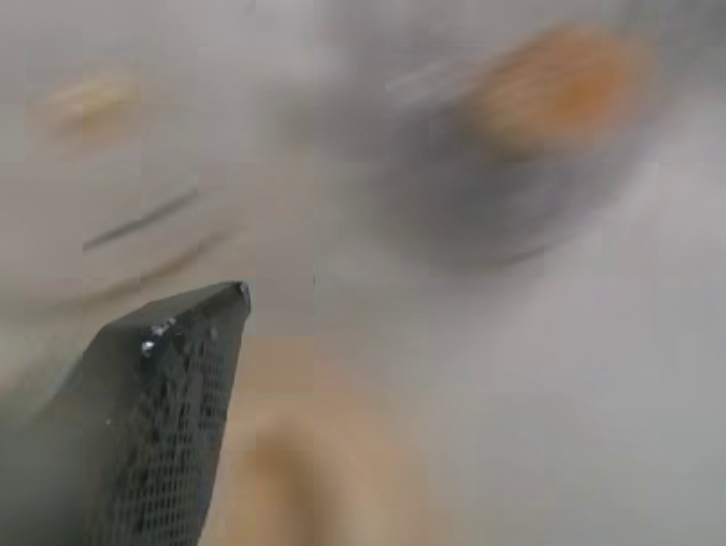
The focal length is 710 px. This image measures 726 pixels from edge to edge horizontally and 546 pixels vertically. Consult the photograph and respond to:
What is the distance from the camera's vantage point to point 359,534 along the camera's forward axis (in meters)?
0.209

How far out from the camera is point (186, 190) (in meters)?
0.235

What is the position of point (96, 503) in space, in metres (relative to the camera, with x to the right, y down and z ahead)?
(-0.021, 0.018, 0.059)

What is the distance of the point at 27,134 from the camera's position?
0.199 meters

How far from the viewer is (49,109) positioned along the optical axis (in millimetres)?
195

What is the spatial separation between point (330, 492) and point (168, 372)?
0.147 meters

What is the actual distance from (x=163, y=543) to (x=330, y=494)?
142 mm

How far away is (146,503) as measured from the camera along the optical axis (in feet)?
0.220

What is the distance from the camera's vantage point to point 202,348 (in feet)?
0.273

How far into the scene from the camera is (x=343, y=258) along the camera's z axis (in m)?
0.264

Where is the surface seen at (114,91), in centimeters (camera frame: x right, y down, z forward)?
(-6.7, -4.9, 19.7)

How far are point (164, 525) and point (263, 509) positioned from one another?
14.1 centimetres

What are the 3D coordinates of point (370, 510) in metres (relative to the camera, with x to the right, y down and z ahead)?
(0.003, 0.071, 0.215)

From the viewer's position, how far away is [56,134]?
20.1 cm

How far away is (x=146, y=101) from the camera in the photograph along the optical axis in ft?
0.668
